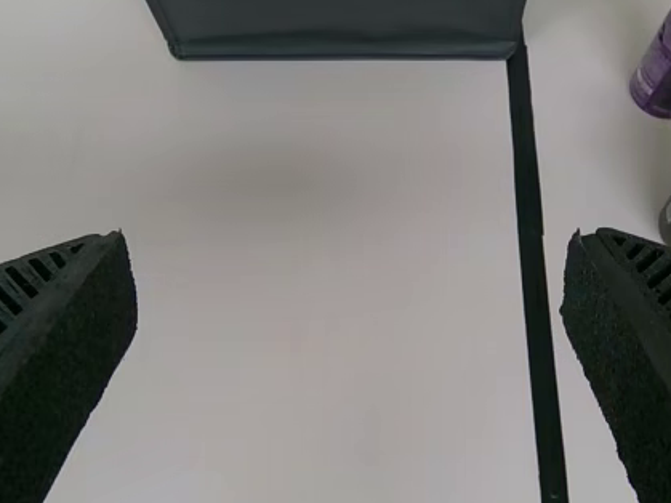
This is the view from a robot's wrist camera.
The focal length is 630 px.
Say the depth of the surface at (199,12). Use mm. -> 484 millimetres
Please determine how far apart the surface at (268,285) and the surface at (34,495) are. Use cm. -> 37.3 centimetres
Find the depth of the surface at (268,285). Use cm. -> 45.9 centimetres
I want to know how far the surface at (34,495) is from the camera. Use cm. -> 8.6 centimetres
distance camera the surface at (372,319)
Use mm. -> 444 millimetres
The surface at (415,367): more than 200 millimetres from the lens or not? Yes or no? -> yes
